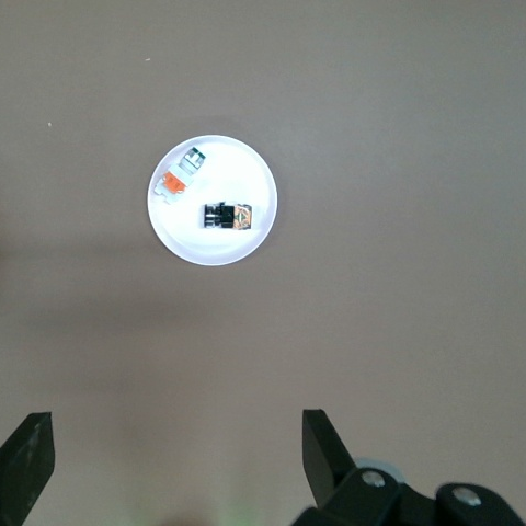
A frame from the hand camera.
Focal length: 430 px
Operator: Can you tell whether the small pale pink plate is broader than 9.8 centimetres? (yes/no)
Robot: yes
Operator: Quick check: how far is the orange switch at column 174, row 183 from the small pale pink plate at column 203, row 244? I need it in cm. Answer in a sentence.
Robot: A straight line from the orange switch to the small pale pink plate would be 10.0 centimetres long.
